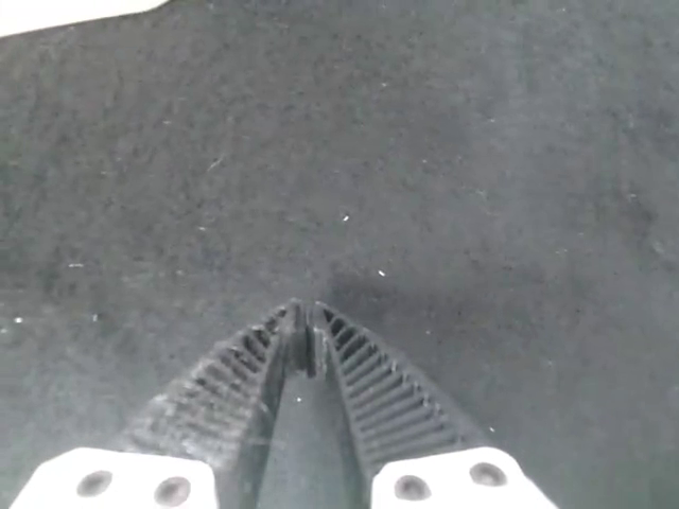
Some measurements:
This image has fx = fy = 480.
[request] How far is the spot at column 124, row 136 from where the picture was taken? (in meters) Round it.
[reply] 0.14 meters, roughly.
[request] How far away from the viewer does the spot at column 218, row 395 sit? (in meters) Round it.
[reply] Approximately 0.09 meters.
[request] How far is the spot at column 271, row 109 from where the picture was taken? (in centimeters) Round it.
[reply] The depth is 14 centimeters.
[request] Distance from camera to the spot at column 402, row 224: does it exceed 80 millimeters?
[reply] yes
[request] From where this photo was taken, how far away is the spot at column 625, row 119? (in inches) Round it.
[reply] It's 6 inches away.
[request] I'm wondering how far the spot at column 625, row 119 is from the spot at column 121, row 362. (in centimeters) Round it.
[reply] It comes to 16 centimeters.
